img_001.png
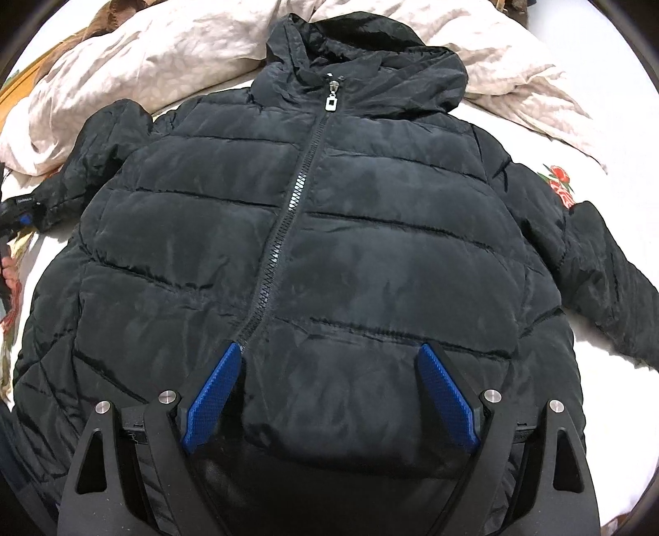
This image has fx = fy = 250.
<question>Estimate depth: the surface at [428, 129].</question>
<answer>8.6 inches</answer>
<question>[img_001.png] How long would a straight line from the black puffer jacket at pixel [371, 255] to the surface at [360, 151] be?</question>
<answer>4.4 inches</answer>
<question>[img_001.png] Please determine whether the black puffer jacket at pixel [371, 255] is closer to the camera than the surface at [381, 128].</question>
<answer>yes</answer>
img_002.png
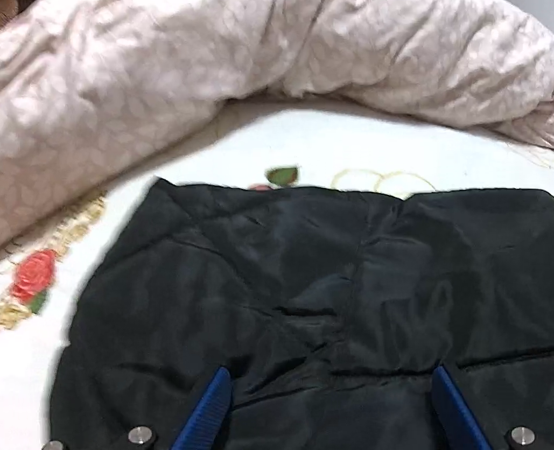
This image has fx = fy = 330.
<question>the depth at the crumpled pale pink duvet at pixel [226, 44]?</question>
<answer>13.5 inches</answer>
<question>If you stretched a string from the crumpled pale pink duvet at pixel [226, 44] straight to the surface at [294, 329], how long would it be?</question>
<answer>13.3 inches</answer>
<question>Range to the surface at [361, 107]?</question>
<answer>19.4 inches</answer>
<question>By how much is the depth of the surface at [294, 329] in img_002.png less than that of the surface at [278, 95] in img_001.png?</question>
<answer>4.1 inches</answer>
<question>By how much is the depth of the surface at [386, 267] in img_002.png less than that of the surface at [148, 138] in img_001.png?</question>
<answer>1.8 inches</answer>
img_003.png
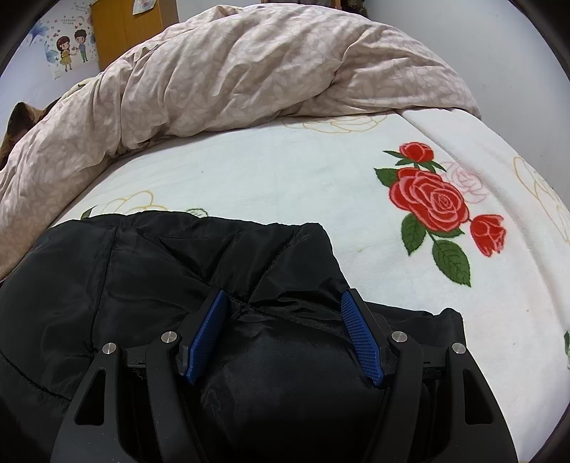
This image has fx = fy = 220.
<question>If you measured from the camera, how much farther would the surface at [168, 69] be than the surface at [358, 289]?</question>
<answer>4.3 inches</answer>
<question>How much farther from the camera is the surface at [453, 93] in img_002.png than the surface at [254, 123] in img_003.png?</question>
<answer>3.3 inches</answer>
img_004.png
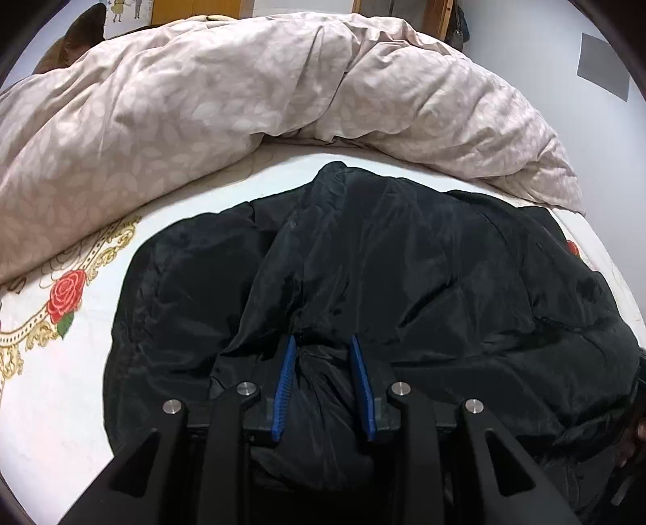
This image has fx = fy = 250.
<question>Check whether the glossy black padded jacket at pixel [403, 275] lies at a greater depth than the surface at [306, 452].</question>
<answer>yes</answer>
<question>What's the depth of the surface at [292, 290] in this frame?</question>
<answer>4.2 inches</answer>
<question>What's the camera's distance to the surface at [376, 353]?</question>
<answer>3.7 inches</answer>
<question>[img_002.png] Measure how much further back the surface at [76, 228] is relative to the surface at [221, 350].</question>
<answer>7.0 inches</answer>
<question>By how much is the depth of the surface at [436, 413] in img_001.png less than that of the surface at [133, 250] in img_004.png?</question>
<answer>3.2 inches</answer>
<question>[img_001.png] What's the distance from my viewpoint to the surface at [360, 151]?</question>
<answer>8.1 inches</answer>
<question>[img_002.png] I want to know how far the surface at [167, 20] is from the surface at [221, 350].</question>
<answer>13.0 inches</answer>
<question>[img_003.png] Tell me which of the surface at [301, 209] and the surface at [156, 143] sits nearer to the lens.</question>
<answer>the surface at [301, 209]</answer>
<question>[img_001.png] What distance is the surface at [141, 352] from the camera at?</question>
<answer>4.5 inches</answer>
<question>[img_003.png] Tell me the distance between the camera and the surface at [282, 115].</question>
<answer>14.0 inches</answer>
